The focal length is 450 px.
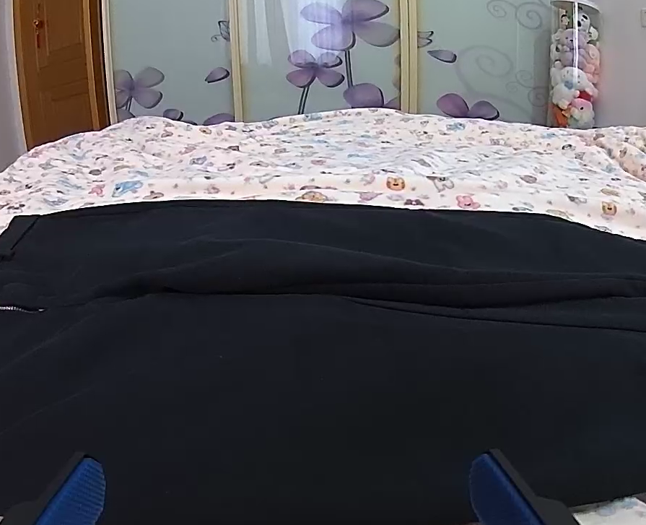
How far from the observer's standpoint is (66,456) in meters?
0.158

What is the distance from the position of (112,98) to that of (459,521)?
2.598m

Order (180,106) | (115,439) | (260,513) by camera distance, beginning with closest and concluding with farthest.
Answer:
1. (260,513)
2. (115,439)
3. (180,106)

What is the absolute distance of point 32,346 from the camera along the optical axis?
0.234 meters

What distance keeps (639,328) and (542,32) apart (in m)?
2.296

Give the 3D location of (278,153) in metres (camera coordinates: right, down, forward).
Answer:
(-0.091, -0.231, 0.913)

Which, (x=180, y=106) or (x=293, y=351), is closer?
(x=293, y=351)

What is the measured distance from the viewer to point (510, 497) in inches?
3.20

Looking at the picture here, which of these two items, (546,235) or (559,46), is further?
(559,46)

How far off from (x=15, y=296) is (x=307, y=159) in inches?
24.44

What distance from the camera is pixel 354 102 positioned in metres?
2.159

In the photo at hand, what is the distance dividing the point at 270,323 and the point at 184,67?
88.91 inches

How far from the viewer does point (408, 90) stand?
2.116m

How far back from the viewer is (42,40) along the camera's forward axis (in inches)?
96.53

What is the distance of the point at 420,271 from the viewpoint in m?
0.309

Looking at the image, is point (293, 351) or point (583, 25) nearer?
point (293, 351)

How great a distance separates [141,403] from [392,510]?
12.7 centimetres

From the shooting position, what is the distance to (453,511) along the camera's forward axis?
14.4 cm

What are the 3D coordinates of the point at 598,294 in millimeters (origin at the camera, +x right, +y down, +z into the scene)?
(222, 17, 307)

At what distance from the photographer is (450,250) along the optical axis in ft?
1.235

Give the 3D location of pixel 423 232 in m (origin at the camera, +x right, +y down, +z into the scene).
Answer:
(0.093, -0.030, 0.405)

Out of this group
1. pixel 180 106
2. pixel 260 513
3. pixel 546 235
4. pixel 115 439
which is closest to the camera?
pixel 260 513

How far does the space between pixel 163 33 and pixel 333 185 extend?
2037 millimetres
